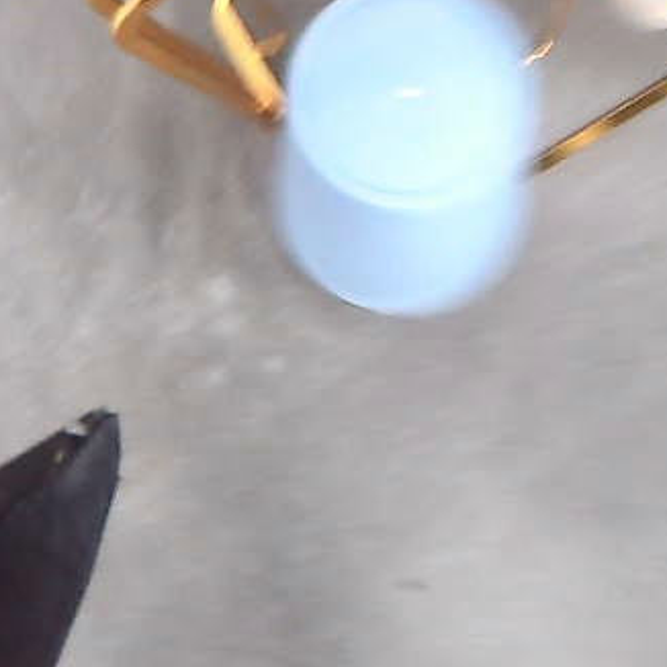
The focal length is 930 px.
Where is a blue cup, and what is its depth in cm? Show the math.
Location: (410, 84)
Endpoints: (286, 134), (528, 154)
Size in the image = √((528 − 286)² + (154 − 134)²) = 243 px
True size ≈ 6.0 cm
Depth = focal length × true size / size in the image = 930 × 6.0 / 243 = 23.0 cm
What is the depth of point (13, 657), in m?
0.098
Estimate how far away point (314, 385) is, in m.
0.372
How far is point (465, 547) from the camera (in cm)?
36.3
